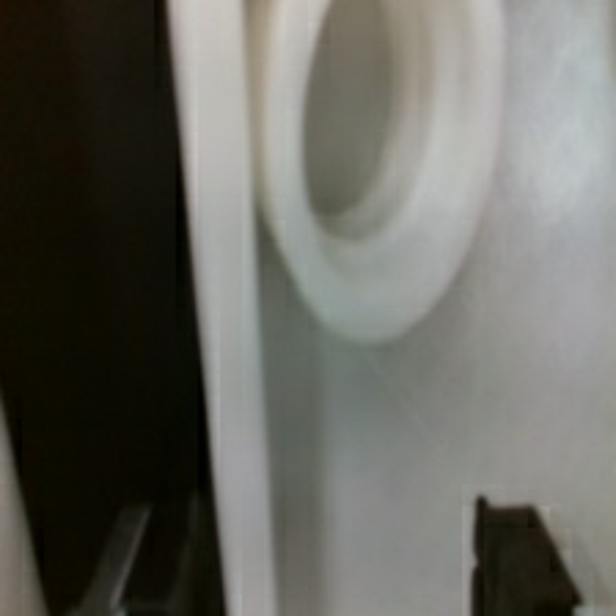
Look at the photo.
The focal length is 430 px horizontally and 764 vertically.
distance from the spot at pixel (375, 279) to the spot at pixel (556, 312) (mm): 57
the spot at pixel (259, 317) distance from the spot at pixel (413, 254) (mm): 34
camera depth of the spot at pixel (259, 317) (mm): 89
line length the spot at pixel (595, 61) to the spot at pixel (347, 166) (mm): 64
the spot at pixel (413, 254) z-depth (mm): 93
camera range to the spot at pixel (556, 312) (mm): 115
range to the spot at pixel (347, 166) (mm): 87
